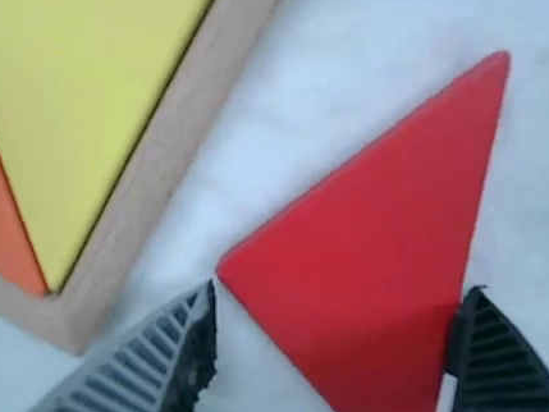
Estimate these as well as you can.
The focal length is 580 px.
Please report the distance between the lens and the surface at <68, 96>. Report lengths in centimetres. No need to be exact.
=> 11
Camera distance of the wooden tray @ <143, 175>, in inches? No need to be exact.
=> 5
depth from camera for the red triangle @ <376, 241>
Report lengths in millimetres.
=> 117
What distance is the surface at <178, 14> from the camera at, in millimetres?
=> 109
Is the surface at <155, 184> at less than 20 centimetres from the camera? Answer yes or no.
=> Yes.
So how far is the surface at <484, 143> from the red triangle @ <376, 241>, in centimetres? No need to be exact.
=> 3
